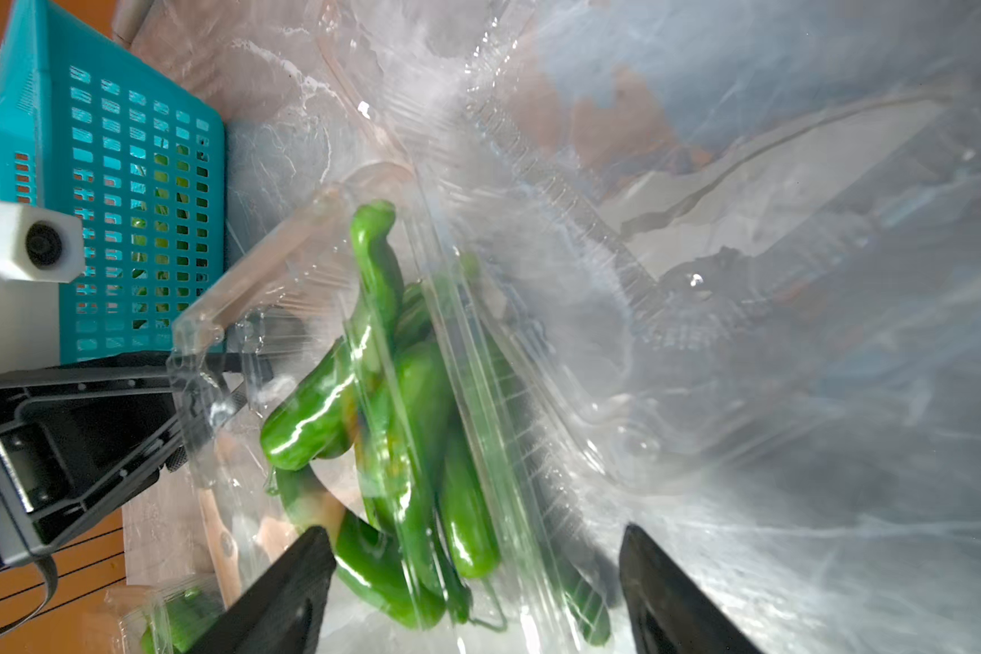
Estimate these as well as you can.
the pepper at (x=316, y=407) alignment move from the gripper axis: left: 2.2 inches; up: 0.2 inches
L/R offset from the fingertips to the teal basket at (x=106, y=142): left: 9.0 inches
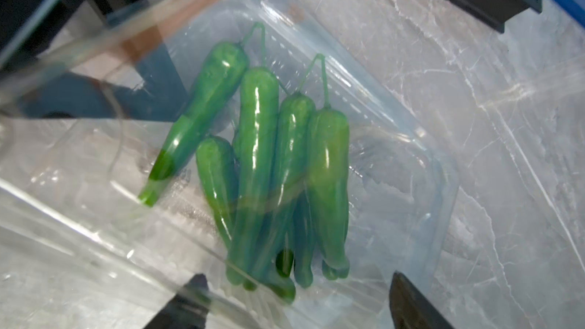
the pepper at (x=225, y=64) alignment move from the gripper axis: left: 1.6 inches; up: 2.6 inches
